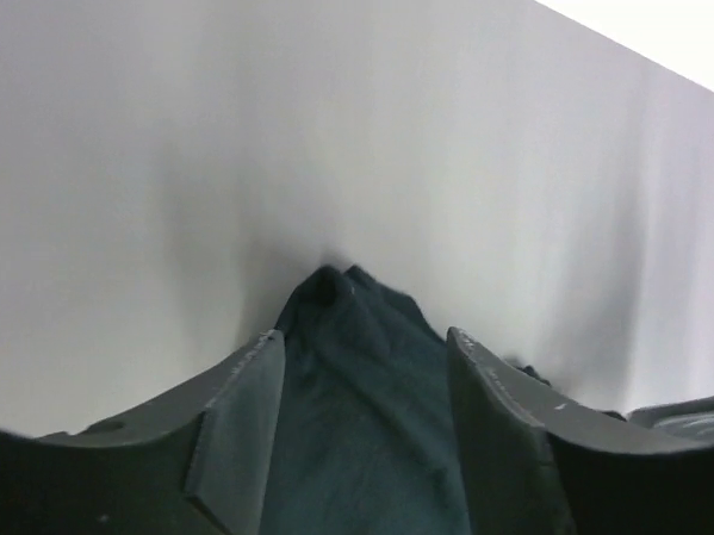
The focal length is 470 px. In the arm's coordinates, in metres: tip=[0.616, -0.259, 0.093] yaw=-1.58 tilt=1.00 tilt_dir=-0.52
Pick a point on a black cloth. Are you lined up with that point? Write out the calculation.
Black cloth: pixel (366, 483)
Where the gripper would land, going straight down: (279, 321)
Offset right in the image ≈ 0.052 m
Offset up in the image ≈ -0.089 m
Image right, in the arm's axes = (cos(yaw), sin(yaw)) = (cos(-1.58), sin(-1.58)) = (-0.009, -1.000)
Image up, in the arm's axes = (-sin(yaw), cos(yaw)) = (1.000, -0.009)
Move = offset right · image right + offset up · image up = 0.052 · (-0.009, -1.000) + (-0.089) · (1.000, -0.009) = (-0.089, -0.051) m
Goal = tip + move = (0.616, -0.259) + (-0.089, -0.051) = (0.527, -0.310) m
Length of the move = √((-0.089)² + (-0.051)²) = 0.103 m
Lined up (within 0.02 m)? 0.103 ≥ 0.02, so no
